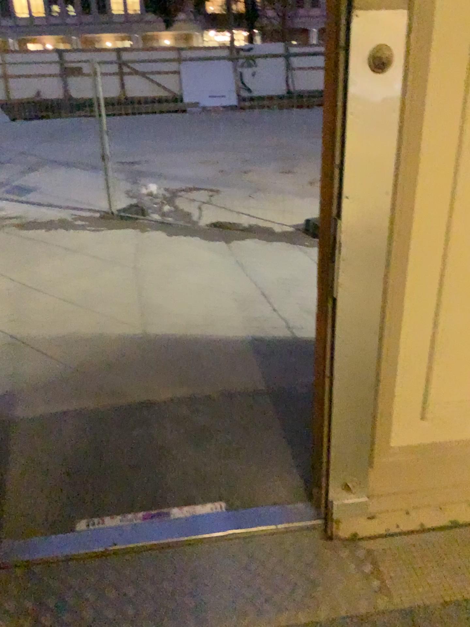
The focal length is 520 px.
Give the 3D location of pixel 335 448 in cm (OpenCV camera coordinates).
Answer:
(33, 46, 167)

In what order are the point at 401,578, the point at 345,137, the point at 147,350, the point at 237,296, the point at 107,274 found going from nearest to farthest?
the point at 345,137 → the point at 401,578 → the point at 147,350 → the point at 237,296 → the point at 107,274

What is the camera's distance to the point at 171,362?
2.96 metres

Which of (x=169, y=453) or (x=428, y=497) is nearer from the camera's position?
(x=428, y=497)

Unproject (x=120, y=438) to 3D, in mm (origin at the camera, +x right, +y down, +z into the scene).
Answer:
(-508, 587, 2312)

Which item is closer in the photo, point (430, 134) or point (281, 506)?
point (430, 134)

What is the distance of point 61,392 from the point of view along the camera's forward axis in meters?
2.72

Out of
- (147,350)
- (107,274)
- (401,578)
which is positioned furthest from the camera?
(107,274)

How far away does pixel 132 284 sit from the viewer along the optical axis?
4.35m

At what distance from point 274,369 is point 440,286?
1.44 m

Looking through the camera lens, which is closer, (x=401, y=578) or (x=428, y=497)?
(x=401, y=578)

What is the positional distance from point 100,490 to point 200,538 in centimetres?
47

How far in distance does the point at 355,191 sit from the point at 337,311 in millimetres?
332

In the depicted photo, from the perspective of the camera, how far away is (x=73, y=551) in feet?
5.73

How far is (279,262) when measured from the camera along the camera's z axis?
183 inches

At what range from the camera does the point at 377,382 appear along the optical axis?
1579mm

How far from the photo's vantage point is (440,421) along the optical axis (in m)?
1.69

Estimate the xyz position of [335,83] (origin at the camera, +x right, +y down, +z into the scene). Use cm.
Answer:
(25, -54, 125)

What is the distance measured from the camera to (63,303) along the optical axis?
158 inches

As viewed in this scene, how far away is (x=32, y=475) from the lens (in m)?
2.10

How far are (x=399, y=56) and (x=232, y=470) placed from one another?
5.14ft

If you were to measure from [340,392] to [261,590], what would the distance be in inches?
26.7

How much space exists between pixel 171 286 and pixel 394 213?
300 centimetres
